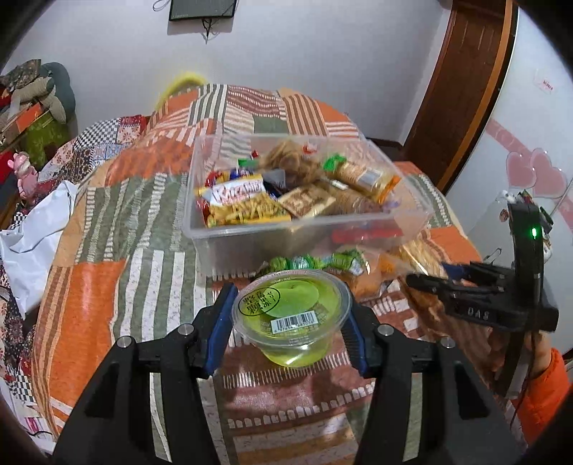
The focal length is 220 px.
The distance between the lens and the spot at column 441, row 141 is 1.58 metres.
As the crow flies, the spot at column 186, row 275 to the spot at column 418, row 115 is 2.49 metres.
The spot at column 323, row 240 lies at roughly 0.20 metres from the camera.
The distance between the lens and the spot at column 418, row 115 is 1.76 metres.
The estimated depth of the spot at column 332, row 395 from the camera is 0.13 metres.
